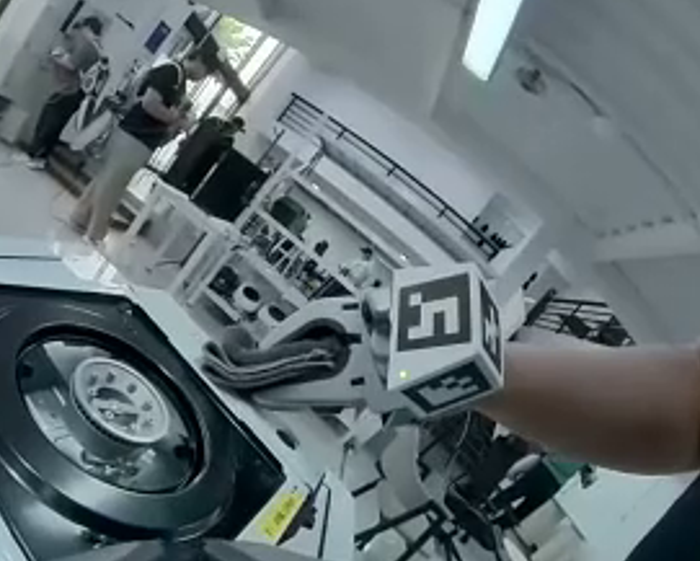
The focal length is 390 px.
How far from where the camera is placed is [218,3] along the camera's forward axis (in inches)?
163.38

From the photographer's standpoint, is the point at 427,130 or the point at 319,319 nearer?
the point at 319,319

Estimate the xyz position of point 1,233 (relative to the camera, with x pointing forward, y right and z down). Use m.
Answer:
(1.778, -2.076, -0.399)

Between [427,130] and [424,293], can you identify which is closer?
[424,293]

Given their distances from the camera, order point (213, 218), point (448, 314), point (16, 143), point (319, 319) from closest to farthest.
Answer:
point (448, 314), point (319, 319), point (213, 218), point (16, 143)

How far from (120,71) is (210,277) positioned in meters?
3.556

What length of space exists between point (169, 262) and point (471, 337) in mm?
3876

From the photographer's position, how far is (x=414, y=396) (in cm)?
28.6

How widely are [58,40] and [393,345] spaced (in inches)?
202.18

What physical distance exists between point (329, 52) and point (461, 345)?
15.247 ft

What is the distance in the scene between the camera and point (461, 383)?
0.284 m

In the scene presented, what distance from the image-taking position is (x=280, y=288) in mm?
3766

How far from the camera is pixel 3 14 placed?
114.56 inches

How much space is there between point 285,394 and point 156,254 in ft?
12.427

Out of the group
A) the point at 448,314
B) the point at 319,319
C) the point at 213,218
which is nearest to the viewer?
the point at 448,314

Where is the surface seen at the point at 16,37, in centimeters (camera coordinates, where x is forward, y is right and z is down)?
(290.0, -314.4, -286.3)

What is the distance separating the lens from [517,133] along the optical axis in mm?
3773

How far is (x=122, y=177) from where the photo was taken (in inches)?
105.54

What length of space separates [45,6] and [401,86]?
148.85 inches

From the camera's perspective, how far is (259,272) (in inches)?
146.69

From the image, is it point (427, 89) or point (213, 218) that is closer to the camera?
point (213, 218)

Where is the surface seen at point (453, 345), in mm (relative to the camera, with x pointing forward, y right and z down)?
(269, 68, 40)

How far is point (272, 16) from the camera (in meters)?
4.154
